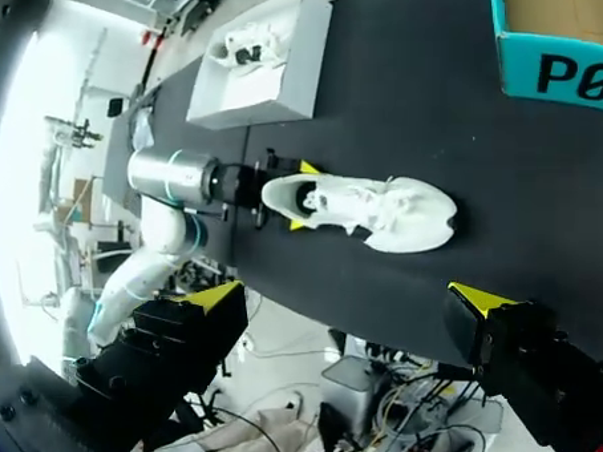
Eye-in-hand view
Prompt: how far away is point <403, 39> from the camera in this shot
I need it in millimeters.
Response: 392 mm

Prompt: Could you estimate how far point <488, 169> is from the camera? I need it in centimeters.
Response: 32.1 cm

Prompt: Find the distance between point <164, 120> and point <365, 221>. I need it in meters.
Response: 1.117 m

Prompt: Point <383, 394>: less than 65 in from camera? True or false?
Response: true

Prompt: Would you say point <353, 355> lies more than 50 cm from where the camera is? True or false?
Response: true

